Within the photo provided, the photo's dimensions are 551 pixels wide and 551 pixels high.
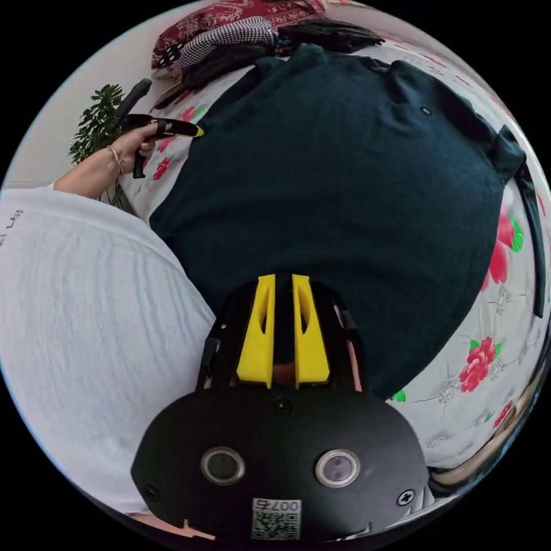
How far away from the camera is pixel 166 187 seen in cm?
22.1

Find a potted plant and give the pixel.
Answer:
[97,115]

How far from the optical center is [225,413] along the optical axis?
4.2 cm
